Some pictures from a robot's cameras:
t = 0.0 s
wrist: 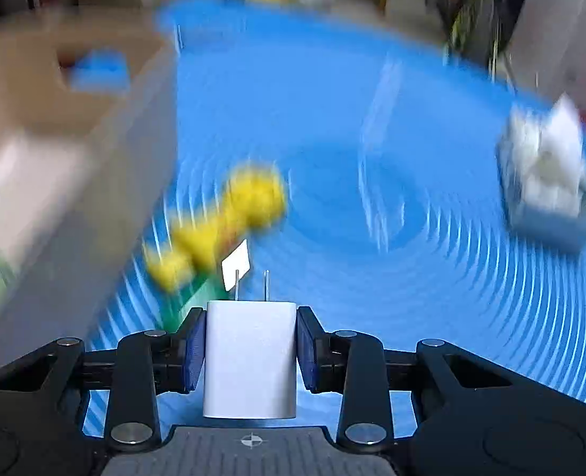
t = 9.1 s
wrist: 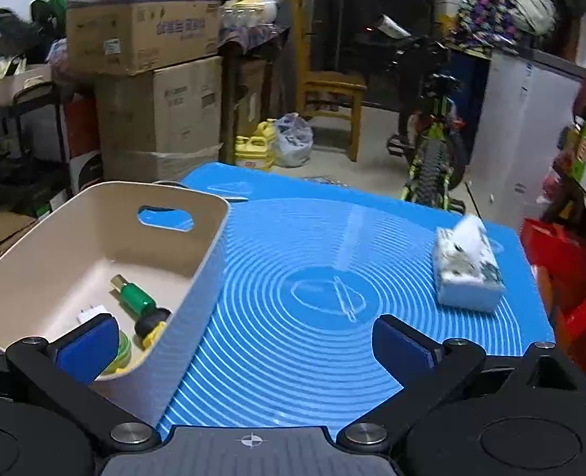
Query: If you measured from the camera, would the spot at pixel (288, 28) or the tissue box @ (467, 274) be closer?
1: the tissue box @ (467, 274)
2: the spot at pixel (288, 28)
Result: 1
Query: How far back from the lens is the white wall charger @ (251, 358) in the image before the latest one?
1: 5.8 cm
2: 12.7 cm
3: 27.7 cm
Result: 2
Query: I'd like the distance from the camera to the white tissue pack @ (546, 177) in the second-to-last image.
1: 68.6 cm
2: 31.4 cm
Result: 2
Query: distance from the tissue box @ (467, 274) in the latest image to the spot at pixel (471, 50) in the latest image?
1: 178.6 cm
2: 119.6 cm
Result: 1
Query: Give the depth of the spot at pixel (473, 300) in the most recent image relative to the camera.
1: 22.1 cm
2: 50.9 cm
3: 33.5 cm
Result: 2
